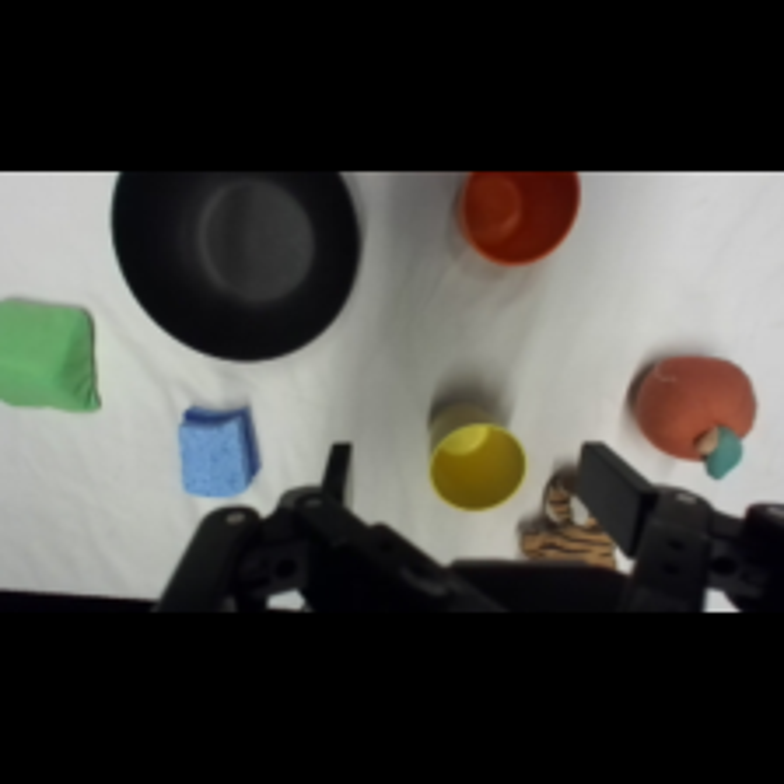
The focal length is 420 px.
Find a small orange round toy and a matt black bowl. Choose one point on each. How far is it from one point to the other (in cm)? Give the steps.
Small orange round toy: pixel (680, 407), depth ≈ 34.6 cm
Matt black bowl: pixel (232, 264), depth ≈ 36.2 cm
Offset in the image plane ≈ 39.2 cm
Depth offset = 36.2 − 34.6 = 1.6 cm
Total distance = √(offset in the image plane² + depth offset²) = √(39.2² + 1.6²) = 39.2 cm
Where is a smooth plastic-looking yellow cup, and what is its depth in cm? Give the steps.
Pixel: (477, 463)
Edge pixels: (432, 458), (523, 458)
Size in the image = 523 − 432 = 91 px
Actual size ≈ 8.4 cm
Depth = focal length × actual size ÷ size in the image = 420 × 8.4 ÷ 91 = 38.8 cm
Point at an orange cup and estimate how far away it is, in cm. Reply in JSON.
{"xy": [512, 218], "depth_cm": 35.4}
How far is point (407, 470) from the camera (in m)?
0.432
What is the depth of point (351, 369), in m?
0.396
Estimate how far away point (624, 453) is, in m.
0.432
